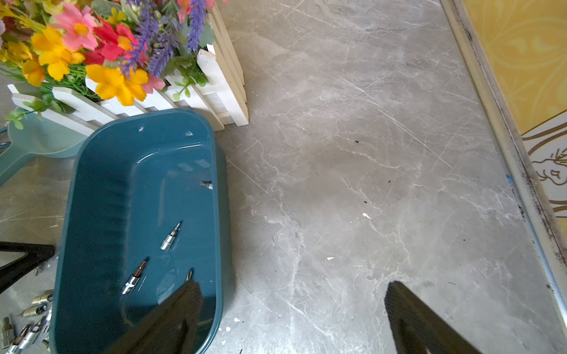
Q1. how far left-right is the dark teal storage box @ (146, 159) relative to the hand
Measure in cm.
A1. About 21.1 cm left, I think.

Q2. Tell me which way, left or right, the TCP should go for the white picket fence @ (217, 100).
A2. Hmm, left.

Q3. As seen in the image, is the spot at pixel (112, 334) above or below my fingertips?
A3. The spot at pixel (112, 334) appears below the fingertips in the image.

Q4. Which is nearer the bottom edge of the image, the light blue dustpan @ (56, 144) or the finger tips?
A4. The finger tips are nearer the bottom of the image than the light blue dustpan @ (56, 144).

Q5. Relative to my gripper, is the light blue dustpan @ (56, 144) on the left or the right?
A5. Going by the photo, left.

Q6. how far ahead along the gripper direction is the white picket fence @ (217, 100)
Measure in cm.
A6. About 19.6 cm along the axis.

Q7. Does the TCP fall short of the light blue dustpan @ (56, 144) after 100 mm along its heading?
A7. Yep.

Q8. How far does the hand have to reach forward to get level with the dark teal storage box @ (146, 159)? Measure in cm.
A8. The dark teal storage box @ (146, 159): 20.5 cm.

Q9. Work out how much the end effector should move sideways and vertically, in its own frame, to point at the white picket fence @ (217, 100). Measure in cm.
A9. It's 9.2 cm left and 5.8 cm up in the gripper's frame.

